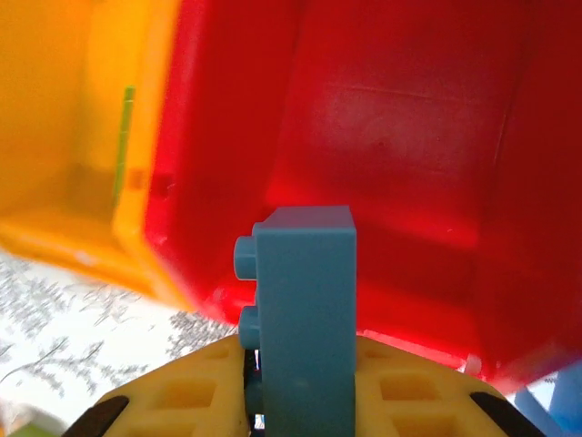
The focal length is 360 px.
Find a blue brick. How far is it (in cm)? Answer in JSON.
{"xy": [305, 291], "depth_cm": 6.7}
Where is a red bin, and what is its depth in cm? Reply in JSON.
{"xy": [391, 118], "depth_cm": 16.0}
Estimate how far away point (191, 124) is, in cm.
10.6
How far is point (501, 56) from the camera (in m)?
0.15
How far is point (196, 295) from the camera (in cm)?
12.9
